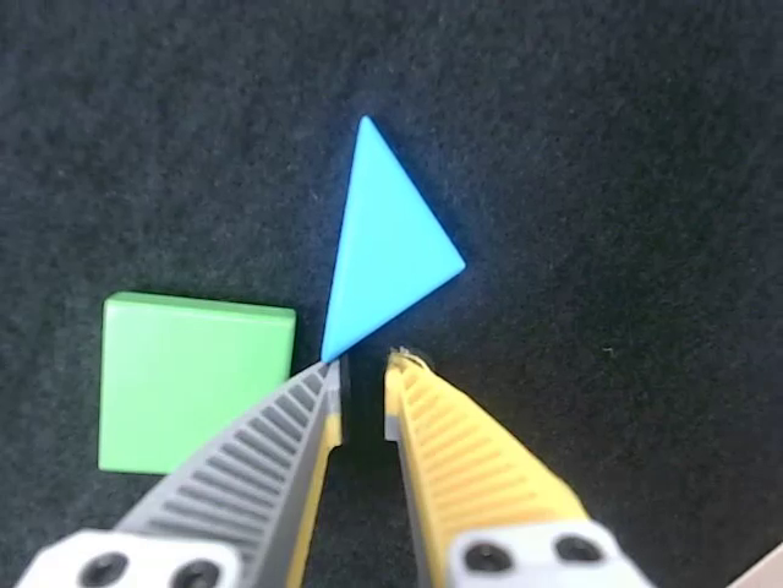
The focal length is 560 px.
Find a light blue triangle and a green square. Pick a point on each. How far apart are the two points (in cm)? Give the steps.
Light blue triangle: at (389, 250), depth ~ 10.6 cm
Green square: at (189, 385), depth ~ 10.9 cm
Difference in the image plane ~ 4.7 cm
Depth difference = 10.9 - 10.6 = 0.3 cm
Straight-line distance = sqrt(difference in the image plane**2 + depth difference**2) = sqrt(4.7**2 + 0.3**2) = 4.7 cm
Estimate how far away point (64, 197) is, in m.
0.107
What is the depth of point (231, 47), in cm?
10.3
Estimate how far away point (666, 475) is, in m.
0.134
